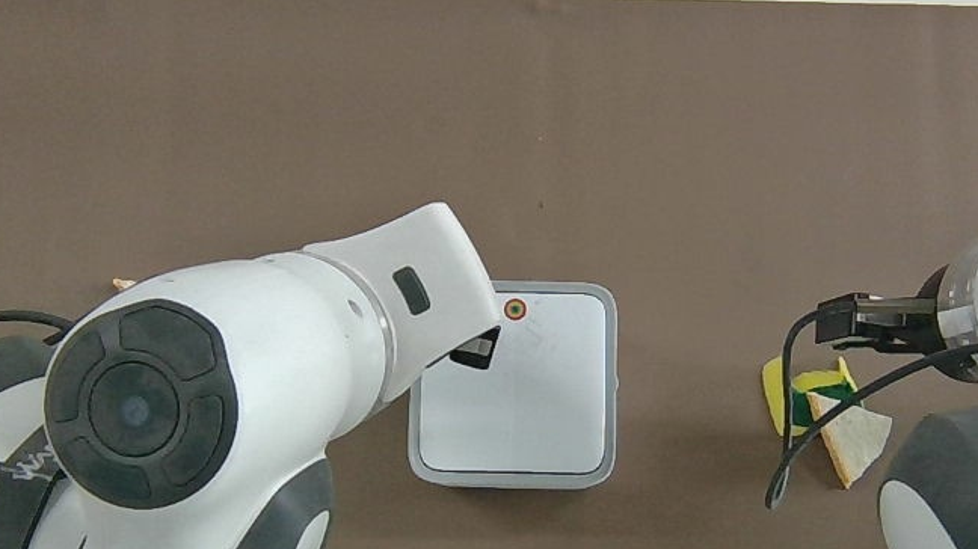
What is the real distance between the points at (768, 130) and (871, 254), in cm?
14.3
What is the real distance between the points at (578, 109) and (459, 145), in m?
0.111
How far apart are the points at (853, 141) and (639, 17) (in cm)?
22.1
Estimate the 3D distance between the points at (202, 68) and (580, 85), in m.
0.337
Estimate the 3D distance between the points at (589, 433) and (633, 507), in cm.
13.7
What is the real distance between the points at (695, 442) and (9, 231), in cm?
61.6
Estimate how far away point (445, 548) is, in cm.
86.0
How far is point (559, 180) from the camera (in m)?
0.904
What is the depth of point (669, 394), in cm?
88.5
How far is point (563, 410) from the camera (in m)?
0.753
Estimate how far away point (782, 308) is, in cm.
89.3
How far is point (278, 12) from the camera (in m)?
0.927
